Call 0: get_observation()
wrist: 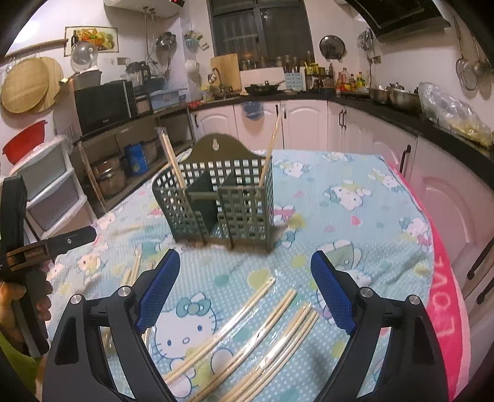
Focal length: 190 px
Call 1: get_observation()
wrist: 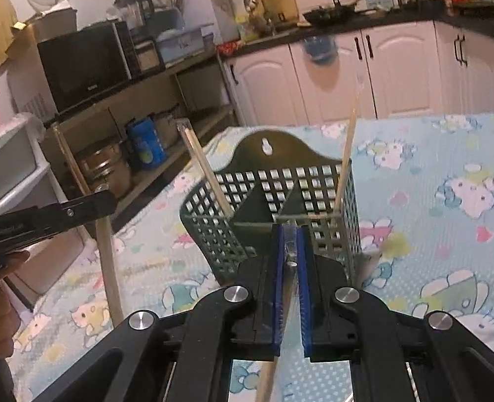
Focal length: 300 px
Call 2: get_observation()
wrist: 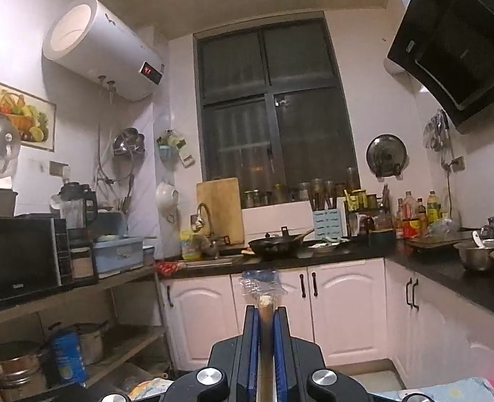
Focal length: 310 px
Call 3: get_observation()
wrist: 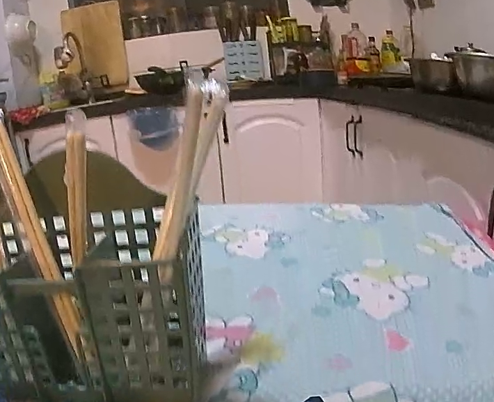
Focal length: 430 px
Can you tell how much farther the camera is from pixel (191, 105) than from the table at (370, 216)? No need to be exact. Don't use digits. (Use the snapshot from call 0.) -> One hundred twenty-three centimetres.
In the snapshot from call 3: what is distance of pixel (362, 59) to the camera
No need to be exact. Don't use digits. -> One hundred eighty-one centimetres.
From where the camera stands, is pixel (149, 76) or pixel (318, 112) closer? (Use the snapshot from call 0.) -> Pixel (149, 76).
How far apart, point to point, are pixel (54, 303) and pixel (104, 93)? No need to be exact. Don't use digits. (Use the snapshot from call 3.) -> Two hundred four centimetres.
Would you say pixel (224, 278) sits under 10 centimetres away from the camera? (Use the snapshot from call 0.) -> Nope.
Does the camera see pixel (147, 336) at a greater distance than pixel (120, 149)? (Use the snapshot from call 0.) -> Nope.
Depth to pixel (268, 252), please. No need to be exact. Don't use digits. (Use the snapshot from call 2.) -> One hundred sixty-two centimetres.
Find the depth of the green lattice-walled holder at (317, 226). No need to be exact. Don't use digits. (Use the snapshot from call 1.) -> Twenty-six centimetres.
